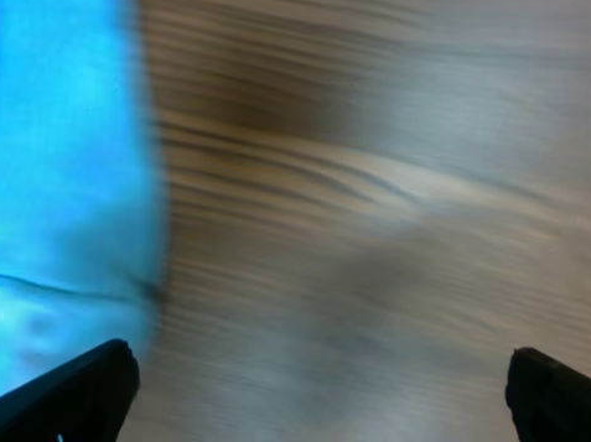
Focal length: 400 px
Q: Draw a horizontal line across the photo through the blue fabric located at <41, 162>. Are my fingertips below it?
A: Yes
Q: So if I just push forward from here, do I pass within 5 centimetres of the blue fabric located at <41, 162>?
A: No
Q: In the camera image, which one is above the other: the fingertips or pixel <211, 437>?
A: The fingertips
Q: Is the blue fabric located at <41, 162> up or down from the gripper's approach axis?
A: up
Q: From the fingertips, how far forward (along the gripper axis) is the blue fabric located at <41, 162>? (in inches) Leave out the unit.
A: 3.0
